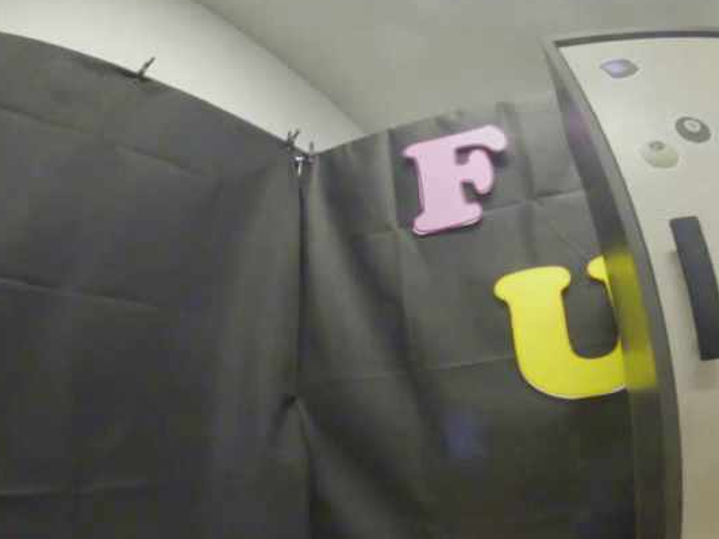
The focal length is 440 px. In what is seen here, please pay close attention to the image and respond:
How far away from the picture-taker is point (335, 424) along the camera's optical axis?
1.060m

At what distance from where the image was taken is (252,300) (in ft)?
3.747

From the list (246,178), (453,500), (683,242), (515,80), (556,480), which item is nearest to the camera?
(683,242)

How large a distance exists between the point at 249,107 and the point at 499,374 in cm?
196.5

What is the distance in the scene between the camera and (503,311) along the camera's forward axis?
3.230 ft

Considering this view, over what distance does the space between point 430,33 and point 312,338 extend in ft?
7.459

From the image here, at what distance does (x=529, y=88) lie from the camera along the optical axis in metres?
2.665

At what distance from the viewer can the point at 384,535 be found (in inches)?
35.65

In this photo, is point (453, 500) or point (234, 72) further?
point (234, 72)

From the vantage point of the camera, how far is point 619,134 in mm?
420

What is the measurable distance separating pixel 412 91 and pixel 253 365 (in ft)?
8.516

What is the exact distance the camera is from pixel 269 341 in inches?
44.62

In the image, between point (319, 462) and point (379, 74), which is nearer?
point (319, 462)

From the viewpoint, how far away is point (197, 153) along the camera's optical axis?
1.169 m

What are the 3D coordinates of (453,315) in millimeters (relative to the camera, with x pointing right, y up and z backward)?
(231, -126, -1042)

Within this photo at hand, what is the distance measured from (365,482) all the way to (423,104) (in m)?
2.907

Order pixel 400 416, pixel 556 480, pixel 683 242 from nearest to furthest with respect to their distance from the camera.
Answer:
pixel 683 242 < pixel 556 480 < pixel 400 416

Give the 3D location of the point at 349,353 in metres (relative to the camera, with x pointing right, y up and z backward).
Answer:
(-0.029, -0.251, -1.127)

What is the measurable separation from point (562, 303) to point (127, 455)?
1010 mm

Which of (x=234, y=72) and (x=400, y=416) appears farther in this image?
(x=234, y=72)

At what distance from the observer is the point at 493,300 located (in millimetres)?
1007

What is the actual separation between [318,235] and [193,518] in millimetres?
964

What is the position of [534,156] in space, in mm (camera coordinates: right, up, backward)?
(483, 388, -1135)
